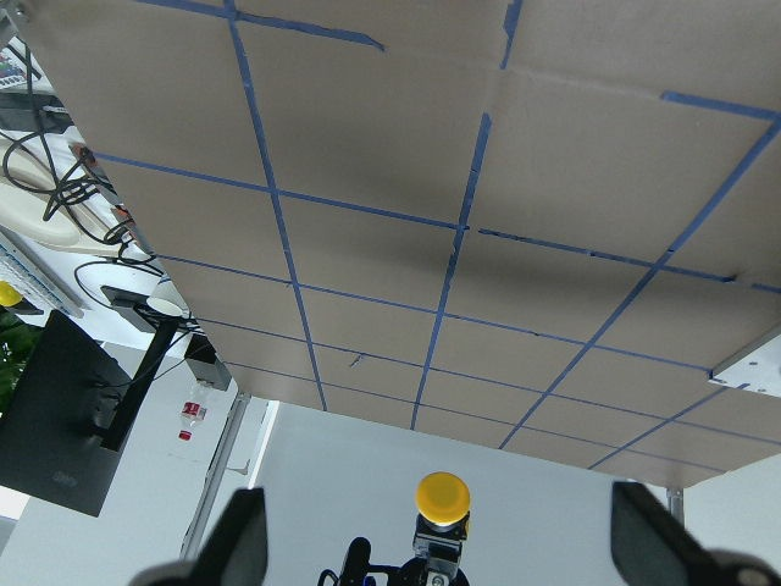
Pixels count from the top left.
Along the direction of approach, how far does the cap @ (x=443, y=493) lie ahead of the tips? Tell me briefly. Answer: Close to 31.5 cm.
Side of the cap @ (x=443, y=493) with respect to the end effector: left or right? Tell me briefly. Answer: Right, that's it.
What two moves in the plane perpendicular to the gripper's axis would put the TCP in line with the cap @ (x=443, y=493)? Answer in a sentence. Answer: Shift 3.1 cm right and 15.1 cm down.
